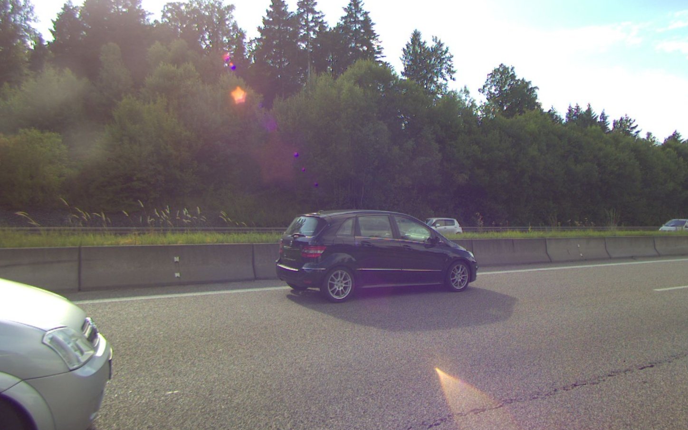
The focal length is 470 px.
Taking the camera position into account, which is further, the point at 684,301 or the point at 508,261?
the point at 508,261

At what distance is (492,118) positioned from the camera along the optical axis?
4796 cm

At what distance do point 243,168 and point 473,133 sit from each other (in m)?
22.0

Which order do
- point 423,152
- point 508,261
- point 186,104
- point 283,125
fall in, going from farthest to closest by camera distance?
point 423,152 > point 186,104 > point 283,125 > point 508,261

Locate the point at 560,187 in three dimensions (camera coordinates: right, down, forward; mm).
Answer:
(23267, -2828, 50695)

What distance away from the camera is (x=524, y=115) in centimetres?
5318

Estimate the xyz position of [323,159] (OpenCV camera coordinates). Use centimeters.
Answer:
(-157, -407, 3601)

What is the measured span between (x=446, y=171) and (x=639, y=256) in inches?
1002

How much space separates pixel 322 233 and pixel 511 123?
143 feet

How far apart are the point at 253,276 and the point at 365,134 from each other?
30441 millimetres

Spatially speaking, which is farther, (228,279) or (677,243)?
(677,243)

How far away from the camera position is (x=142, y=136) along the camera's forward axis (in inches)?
1213

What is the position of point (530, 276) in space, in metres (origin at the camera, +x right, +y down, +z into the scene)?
(4.47, 1.42, 11.26)

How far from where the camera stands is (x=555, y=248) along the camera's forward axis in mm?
16492

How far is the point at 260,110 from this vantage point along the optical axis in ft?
137

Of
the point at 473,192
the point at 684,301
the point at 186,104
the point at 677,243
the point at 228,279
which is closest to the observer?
the point at 228,279

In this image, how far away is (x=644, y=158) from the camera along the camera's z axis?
61939 mm

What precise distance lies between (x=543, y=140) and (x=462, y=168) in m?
15.3

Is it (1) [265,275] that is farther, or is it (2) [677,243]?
(2) [677,243]

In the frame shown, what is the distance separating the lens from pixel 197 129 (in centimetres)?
3421

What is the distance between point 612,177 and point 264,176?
4170 cm

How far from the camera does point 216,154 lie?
35.0 metres

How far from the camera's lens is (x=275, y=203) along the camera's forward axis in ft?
121
